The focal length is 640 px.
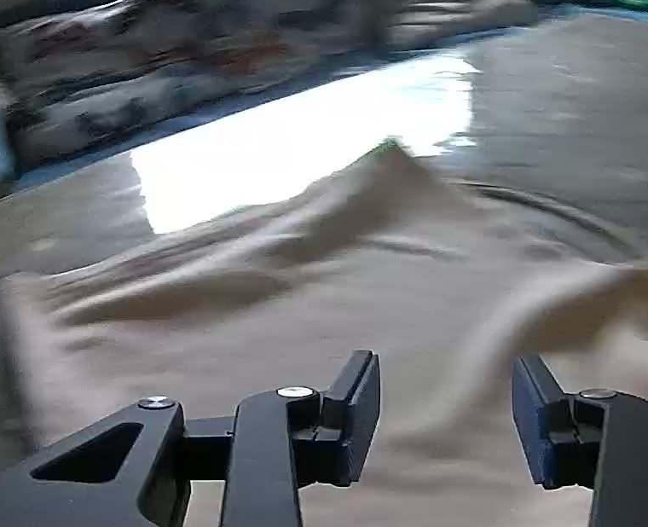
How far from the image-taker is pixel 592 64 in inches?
23.39

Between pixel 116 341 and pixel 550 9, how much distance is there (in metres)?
2.197

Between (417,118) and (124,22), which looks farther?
(124,22)

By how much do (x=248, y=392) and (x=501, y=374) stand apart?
0.371 feet

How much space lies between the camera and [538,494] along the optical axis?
211 mm

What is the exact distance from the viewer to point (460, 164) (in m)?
0.438

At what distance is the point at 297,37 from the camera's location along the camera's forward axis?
1.809 meters

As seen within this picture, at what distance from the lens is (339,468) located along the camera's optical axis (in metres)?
0.118

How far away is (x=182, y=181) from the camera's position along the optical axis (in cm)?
47.7

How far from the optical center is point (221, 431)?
0.111 m

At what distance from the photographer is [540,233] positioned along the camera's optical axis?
1.160 feet

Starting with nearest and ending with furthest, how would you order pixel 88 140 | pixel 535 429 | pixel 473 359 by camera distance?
1. pixel 535 429
2. pixel 473 359
3. pixel 88 140

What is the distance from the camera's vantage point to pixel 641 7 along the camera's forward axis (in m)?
1.927

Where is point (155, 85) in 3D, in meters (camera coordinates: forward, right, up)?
(1.605, -0.461, 0.459)

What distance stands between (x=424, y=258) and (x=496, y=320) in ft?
0.218

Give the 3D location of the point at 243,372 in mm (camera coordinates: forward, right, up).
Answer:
(295, -39, -51)

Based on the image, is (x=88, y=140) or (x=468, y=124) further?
(x=88, y=140)

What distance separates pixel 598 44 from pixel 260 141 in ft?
1.371

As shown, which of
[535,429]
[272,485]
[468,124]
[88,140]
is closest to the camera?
[272,485]

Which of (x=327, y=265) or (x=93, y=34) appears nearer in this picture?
(x=327, y=265)

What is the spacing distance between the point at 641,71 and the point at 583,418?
57.0cm

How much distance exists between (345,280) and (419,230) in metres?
0.062

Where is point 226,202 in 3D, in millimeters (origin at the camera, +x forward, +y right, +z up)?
(439, -69, 41)
